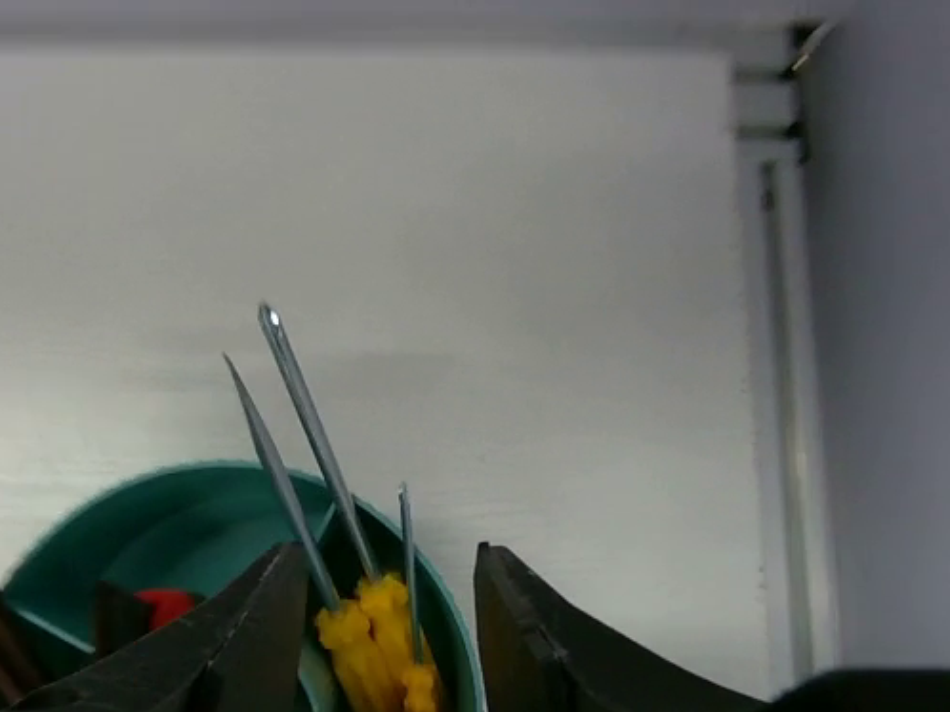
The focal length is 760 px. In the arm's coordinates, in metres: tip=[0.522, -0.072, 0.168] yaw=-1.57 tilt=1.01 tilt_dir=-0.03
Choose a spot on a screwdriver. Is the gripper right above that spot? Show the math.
Screwdriver: at (420, 678)
Spot straight below the gripper: (380, 565)
Error right in the picture ~ 0.013 m
Error up in the picture ~ -0.035 m
Picture right, in the arm's axes = (cos(yaw), sin(yaw)) = (cos(-1.57), sin(-1.57)) = (0.001, -1.000)
Picture up, in the arm's axes = (-sin(yaw), cos(yaw)) = (1.000, 0.001)
Move = error right * picture right + error up * picture up = 0.013 * (0.001, -1.000) + (-0.035) * (1.000, 0.001) = (-0.035, -0.013) m
Target = tip + move = (0.522, -0.072) + (-0.035, -0.013) = (0.487, -0.085) m
Length of the move = sqrt((-0.035)**2 + (-0.013)**2) = 0.037 m
Lined up (within 0.02 m)? 0.037 >= 0.02, so no
